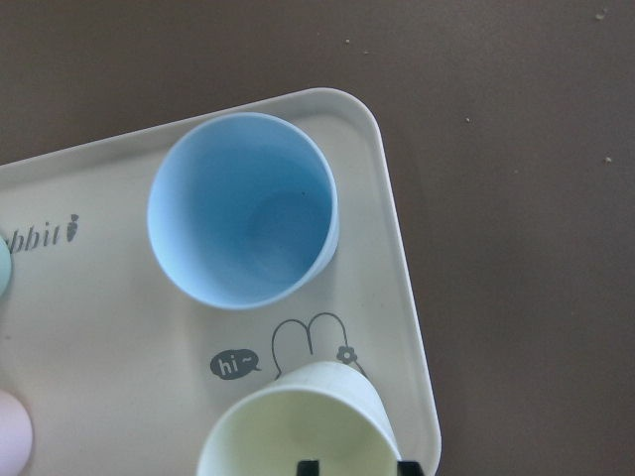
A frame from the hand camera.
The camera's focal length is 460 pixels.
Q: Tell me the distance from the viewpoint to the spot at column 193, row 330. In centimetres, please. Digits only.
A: 26.1
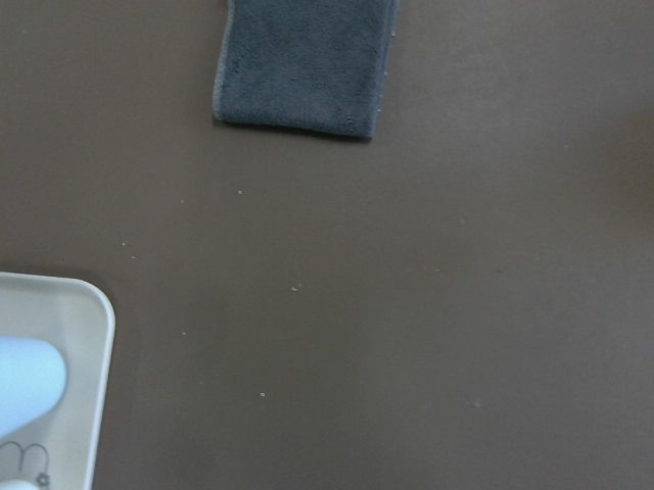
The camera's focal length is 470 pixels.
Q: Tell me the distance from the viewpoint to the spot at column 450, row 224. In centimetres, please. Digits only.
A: 34.1
